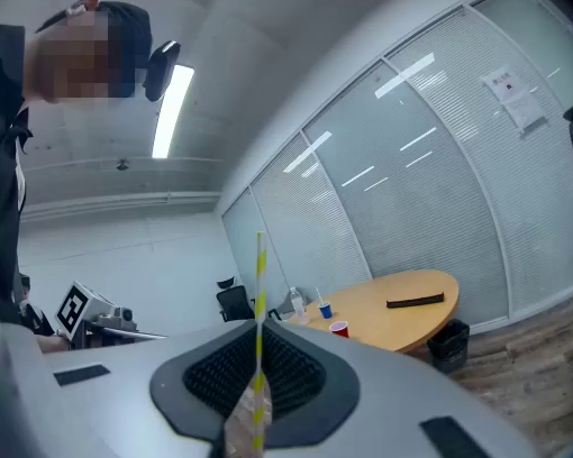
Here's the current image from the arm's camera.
### is the red cup located at [337, 329] closer than 90 cm to the camera
yep

### In this photo, does the yellow-and-white striped straw located at [258, 324] lie less than 5.7 cm from the point the shot was taken from?
nope

### Compute the norm of the vector from the spot at [141, 217] to the yellow-and-white striped straw located at [258, 324]. Use centimetres.
347 cm

### Distance from the red cup located at [337, 329] to the spot at [207, 203] in centimetres?
345 cm

### Which of the spot at [138, 125] or the spot at [141, 217] is the shorter distance from the camera?
the spot at [138, 125]

